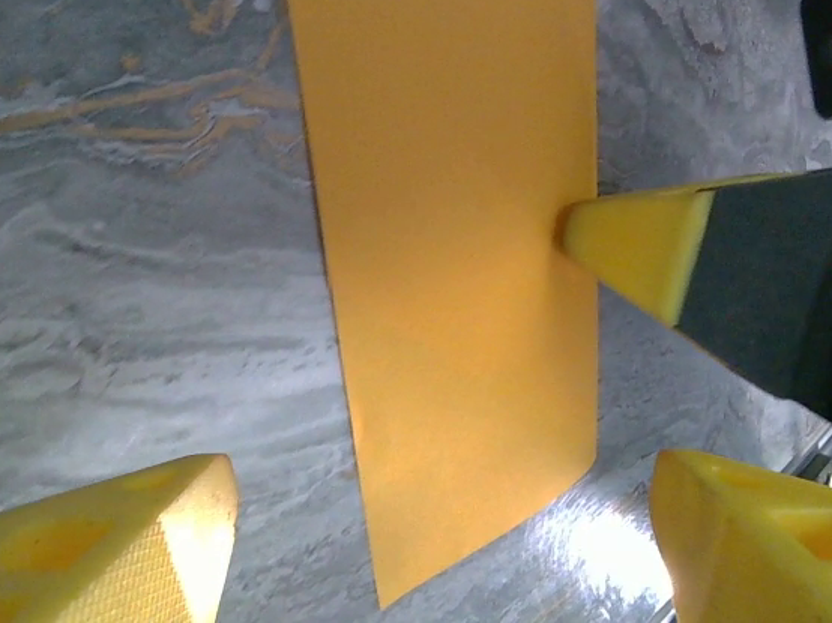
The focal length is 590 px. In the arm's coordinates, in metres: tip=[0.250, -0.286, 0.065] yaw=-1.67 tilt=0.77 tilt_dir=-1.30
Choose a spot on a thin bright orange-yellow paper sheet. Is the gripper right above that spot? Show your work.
Thin bright orange-yellow paper sheet: at (443, 15)
Where the gripper would land: (284, 388)
Error right in the image ≈ 0.045 m
Error up in the image ≈ 0.084 m
Image right, in the arm's axes = (cos(yaw), sin(yaw)) = (cos(-1.67), sin(-1.67)) = (-0.099, -0.995)
Image up, in the arm's axes = (-sin(yaw), cos(yaw)) = (0.995, -0.099)
Move = error right × image right + error up × image up = 0.045 × (-0.099, -0.995) + 0.084 × (0.995, -0.099) = (0.079, -0.053) m
New position = tip + move = (0.250, -0.286) + (0.079, -0.053) = (0.329, -0.339) m
Distance to move = √(0.079² + (-0.053)²) = 0.095 m
Lined up (within 0.02 m)? 0.095 ≥ 0.02, so no
